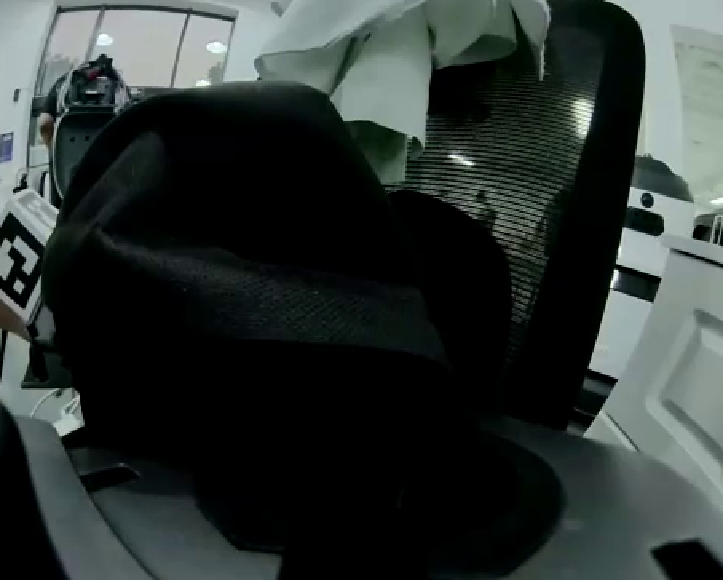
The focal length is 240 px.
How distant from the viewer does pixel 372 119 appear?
0.127 m

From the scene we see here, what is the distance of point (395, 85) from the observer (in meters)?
0.123

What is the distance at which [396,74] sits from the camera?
12.1 cm

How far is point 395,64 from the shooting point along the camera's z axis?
0.119 meters

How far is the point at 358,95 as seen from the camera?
0.129 m

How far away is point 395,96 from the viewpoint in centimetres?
12.4

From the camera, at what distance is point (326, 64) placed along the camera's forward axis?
13.5cm
